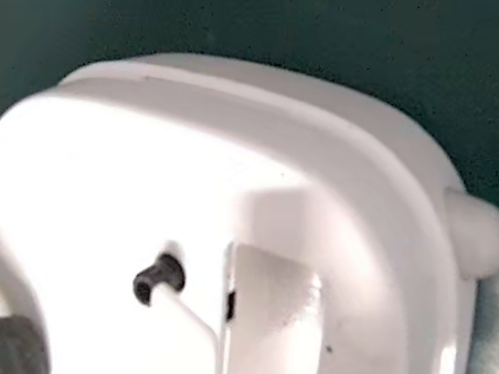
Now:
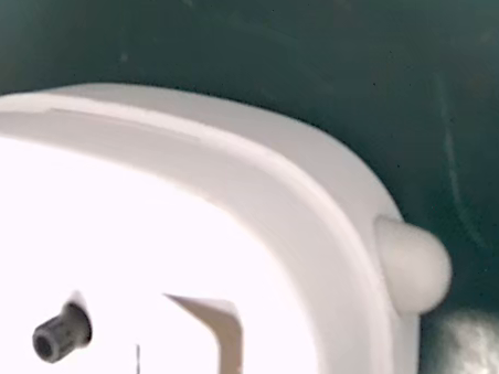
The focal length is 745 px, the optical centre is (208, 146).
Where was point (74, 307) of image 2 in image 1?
[169, 257]
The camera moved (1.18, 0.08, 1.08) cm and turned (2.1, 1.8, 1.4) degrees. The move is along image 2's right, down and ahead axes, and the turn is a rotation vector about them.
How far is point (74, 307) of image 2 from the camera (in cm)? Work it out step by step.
In image 1: (169, 257)
Lens distortion: small, but non-square pixels can throw off triangulation
Depth: about 10.7 cm
